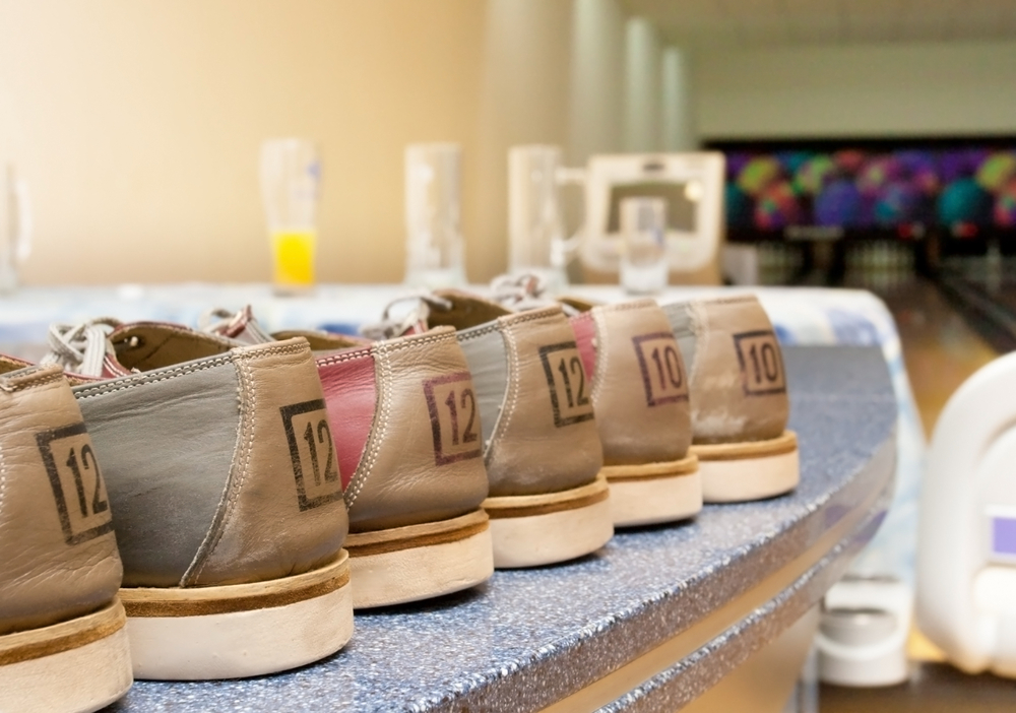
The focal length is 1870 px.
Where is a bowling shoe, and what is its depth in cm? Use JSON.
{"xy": [213, 497], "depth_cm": 58.2}
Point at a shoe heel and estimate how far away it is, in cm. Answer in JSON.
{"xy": [240, 625], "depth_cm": 58.0}
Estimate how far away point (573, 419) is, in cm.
66.5
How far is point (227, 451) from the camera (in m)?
0.584
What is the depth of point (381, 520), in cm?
62.2
